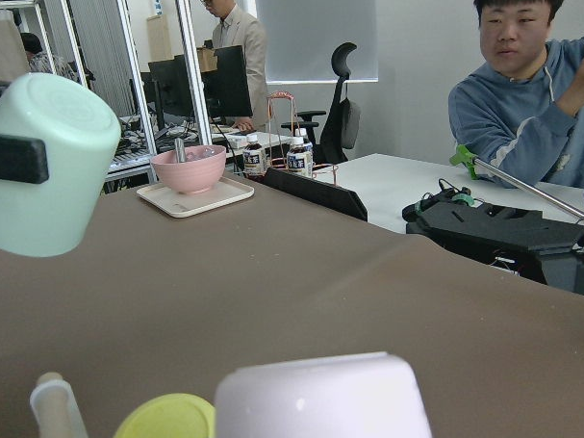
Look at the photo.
Input: Depth to the spot at pixel 350,316, please.
Output: 22.6 inches
Input: Estimate depth: the spot at pixel 545,131.
Output: 42.8 inches
Input: Could you estimate how much farther the spot at pixel 545,9 is from the camera than the spot at pixel 139,398?
Output: 21.4 inches
Input: Which sits closer to the camera, the spot at pixel 452,113 or the spot at pixel 402,406, in this frame?
Output: The spot at pixel 402,406
Input: Depth reading at the spot at pixel 216,350?
Output: 21.2 inches
Input: How much distance lies between the spot at pixel 545,9 and the spot at pixel 402,406, point to point?
Output: 46.8 inches
Input: If I drew a straight line from the spot at pixel 452,113 to the spot at pixel 545,131, how long would it be?
Output: 12.9 inches
